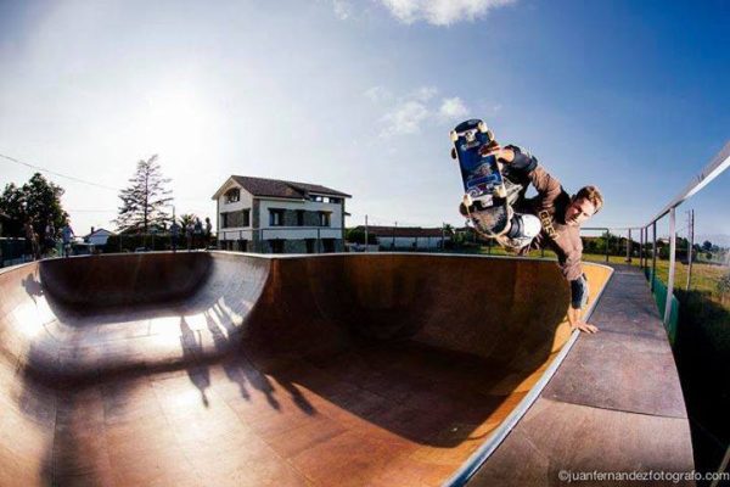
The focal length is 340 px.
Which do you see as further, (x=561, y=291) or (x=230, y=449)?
(x=561, y=291)

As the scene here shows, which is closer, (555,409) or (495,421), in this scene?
(555,409)

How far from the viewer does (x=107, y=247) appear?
25656mm

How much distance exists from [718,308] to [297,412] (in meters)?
4.31

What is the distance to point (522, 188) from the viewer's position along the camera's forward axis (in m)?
3.77

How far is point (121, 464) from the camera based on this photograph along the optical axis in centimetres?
324

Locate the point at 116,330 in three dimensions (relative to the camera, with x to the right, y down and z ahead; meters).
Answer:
(-5.07, 1.77, 6.99)

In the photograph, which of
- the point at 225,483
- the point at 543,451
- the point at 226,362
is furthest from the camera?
the point at 226,362

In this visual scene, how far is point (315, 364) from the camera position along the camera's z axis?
5.76 metres

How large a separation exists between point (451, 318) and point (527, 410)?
548 cm

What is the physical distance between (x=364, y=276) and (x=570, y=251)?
5.62 m

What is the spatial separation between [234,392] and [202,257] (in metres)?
8.64

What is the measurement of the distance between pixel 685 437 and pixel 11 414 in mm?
5118

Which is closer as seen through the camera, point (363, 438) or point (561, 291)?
point (363, 438)

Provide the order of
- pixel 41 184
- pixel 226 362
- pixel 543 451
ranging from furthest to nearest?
pixel 41 184, pixel 226 362, pixel 543 451

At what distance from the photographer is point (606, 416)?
152 cm

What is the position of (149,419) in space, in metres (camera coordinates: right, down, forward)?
(-2.57, 2.09, 4.08)

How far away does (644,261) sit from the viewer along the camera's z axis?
25.1 ft

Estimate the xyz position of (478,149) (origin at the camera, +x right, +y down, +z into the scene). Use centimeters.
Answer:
(121, -100, 363)

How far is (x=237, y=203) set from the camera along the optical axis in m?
32.2

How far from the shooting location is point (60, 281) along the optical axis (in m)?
9.09

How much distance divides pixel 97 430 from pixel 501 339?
19.2 ft

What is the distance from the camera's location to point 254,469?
3.21 m
